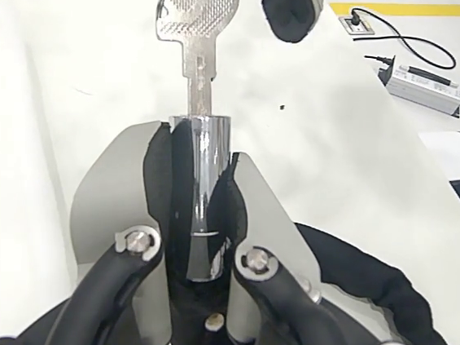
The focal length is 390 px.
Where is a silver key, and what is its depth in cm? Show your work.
Position in the image: (199, 0)
Endpoints: (156, 29), (221, 31)
Apparent size = √((221 - 156)² + (31 - 29)²) = 65 px
Physical size ≈ 2.0 cm
Distance = focal length · physical size / apparent size = 390 · 2.0 / 65 = 12.0 cm
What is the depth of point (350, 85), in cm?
39.9
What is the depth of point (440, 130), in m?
1.260
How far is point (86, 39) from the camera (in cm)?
38.6
